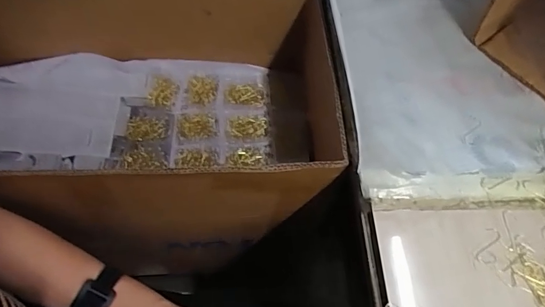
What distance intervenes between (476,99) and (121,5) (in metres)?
0.512

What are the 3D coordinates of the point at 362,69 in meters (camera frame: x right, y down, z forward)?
(0.112, -0.104, 0.511)

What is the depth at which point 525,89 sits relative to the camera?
51.7cm

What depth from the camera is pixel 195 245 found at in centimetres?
70.3

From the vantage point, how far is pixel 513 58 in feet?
1.765

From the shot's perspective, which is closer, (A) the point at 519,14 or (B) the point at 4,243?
(B) the point at 4,243

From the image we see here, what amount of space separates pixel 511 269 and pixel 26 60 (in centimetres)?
78.5

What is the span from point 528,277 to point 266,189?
0.928 feet

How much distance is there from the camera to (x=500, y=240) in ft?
1.370

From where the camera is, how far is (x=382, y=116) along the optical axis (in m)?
0.475

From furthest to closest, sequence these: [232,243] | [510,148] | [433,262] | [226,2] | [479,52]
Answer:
[232,243], [226,2], [479,52], [510,148], [433,262]

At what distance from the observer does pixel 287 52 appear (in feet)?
2.433

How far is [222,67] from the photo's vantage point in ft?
2.497

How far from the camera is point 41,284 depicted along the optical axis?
0.425m

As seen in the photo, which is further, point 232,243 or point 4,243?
point 232,243

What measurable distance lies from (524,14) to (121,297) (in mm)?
622

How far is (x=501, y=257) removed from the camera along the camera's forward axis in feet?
1.338

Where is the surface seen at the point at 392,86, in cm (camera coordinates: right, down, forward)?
(14.5, -8.1, 49.7)

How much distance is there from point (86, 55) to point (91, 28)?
0.293 ft

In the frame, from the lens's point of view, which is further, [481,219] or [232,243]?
[232,243]

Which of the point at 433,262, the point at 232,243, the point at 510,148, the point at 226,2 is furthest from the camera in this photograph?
the point at 232,243

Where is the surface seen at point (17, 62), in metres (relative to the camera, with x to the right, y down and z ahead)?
(-0.444, -0.158, 0.718)

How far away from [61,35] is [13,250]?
1.317ft
